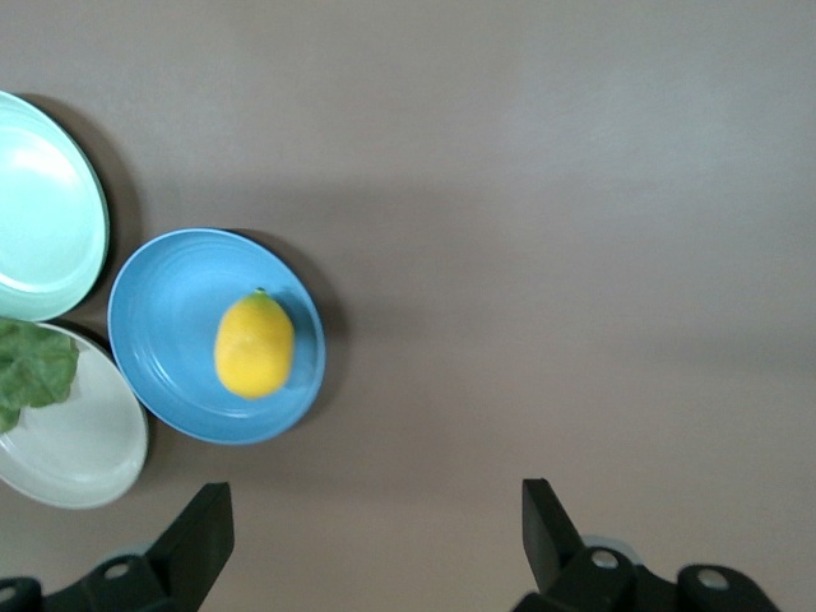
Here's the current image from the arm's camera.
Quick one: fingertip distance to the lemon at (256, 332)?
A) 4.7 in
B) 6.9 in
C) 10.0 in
C
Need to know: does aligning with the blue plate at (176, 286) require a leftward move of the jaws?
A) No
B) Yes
B
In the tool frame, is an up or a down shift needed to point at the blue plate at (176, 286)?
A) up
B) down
A
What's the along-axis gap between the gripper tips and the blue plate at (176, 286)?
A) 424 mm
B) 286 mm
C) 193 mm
B
